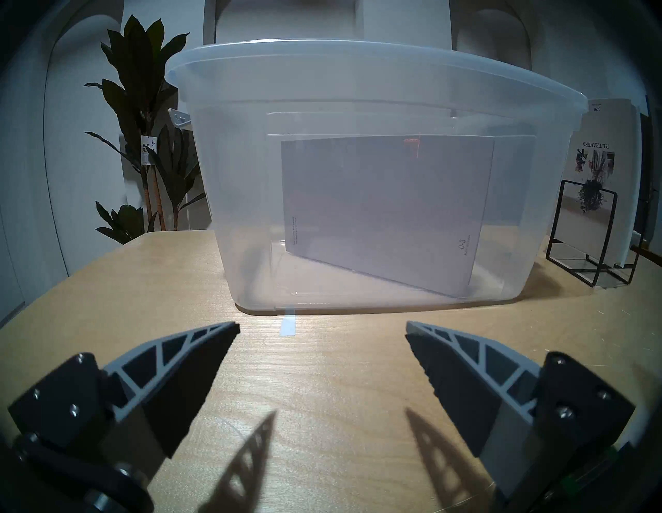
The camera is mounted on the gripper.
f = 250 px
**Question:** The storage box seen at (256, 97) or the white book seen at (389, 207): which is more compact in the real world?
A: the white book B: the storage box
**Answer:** A

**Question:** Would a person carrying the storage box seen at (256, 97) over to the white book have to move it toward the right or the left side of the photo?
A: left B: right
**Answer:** B

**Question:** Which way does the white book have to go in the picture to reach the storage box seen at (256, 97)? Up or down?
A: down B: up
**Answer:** B

